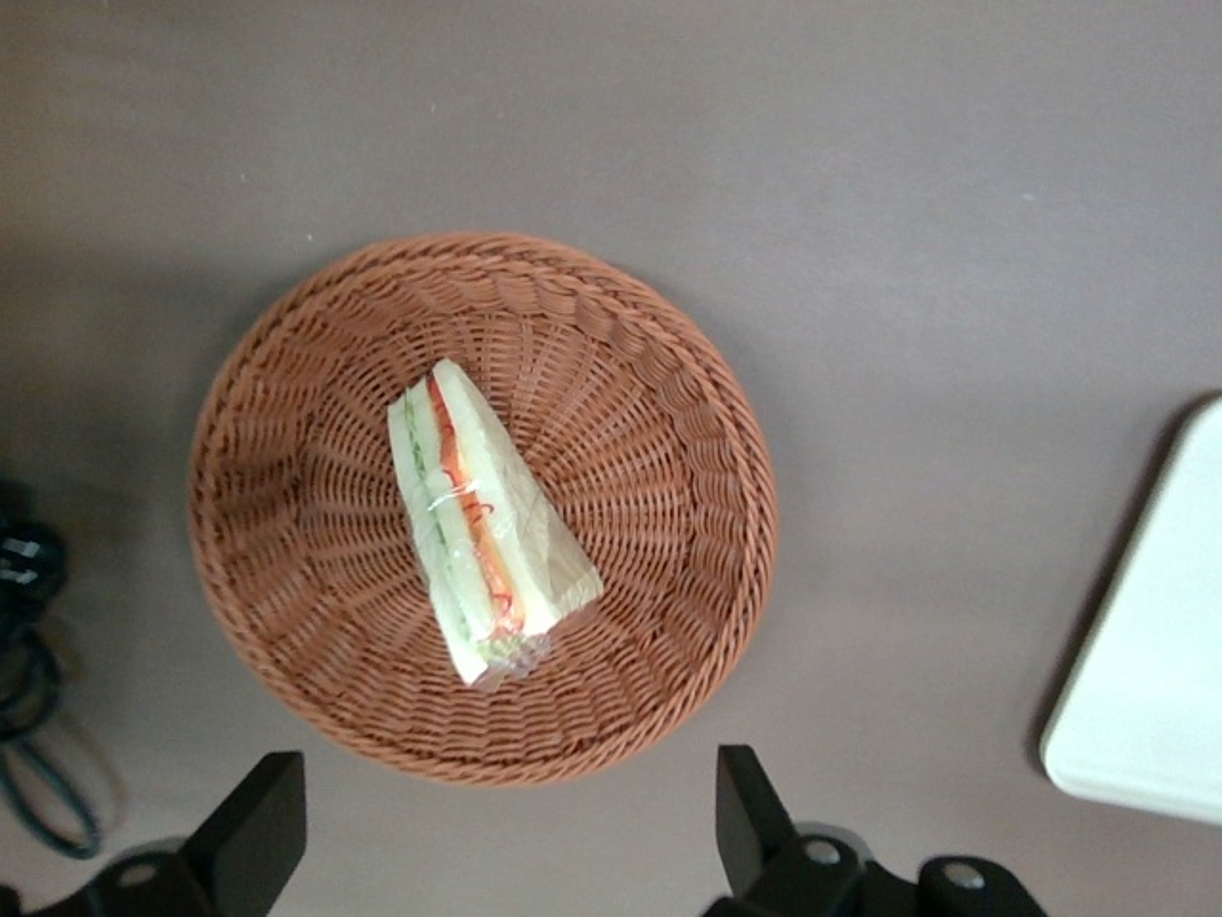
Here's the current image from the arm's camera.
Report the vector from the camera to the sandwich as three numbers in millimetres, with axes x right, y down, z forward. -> [-54, 27, 319]
